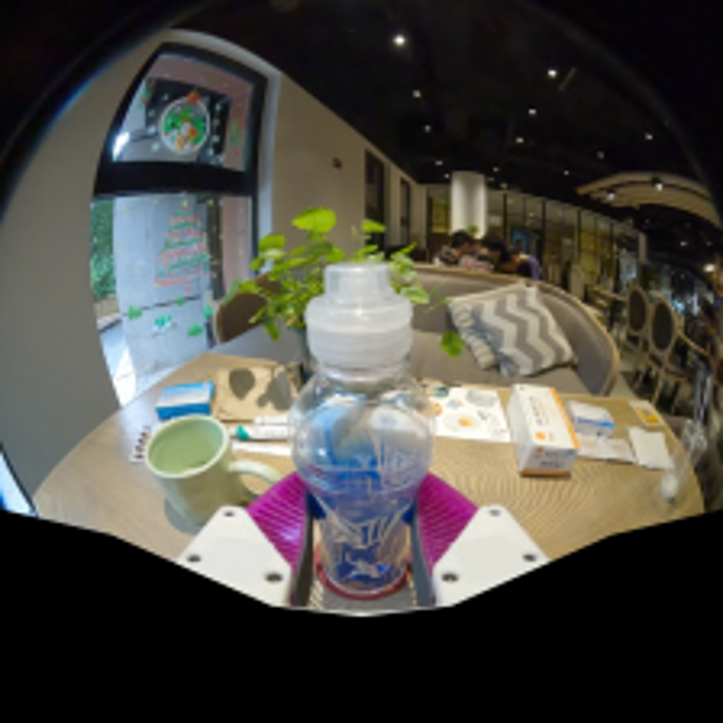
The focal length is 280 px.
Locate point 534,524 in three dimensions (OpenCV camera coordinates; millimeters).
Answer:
(186, 179, 222)

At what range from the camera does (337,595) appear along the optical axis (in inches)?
6.75

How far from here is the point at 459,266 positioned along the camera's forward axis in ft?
6.086

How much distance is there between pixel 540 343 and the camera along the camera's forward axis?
3.310 ft

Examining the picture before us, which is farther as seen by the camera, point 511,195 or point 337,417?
point 511,195

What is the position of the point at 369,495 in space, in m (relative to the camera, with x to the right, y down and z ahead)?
(0.002, 0.049, 0.093)

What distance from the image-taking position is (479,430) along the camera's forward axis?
0.384 meters

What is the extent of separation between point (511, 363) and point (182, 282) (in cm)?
154.3

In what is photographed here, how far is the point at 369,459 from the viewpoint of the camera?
9.0cm

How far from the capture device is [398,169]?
4256 mm

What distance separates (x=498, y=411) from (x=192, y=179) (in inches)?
61.85

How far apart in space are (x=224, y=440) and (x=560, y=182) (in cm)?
676.5

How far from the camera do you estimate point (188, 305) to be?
121.7 cm

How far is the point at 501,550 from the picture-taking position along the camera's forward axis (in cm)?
6.7

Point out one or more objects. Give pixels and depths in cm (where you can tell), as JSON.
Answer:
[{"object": "potted green plant", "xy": [311, 266]}, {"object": "pale green cup", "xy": [188, 456], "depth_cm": 27.5}, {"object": "round wooden table", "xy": [114, 485]}, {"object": "cushioned seat", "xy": [440, 359]}, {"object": "clear plastic water bottle", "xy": [359, 453]}]

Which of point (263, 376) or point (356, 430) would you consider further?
point (263, 376)

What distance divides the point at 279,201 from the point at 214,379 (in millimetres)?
1580

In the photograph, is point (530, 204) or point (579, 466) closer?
point (579, 466)
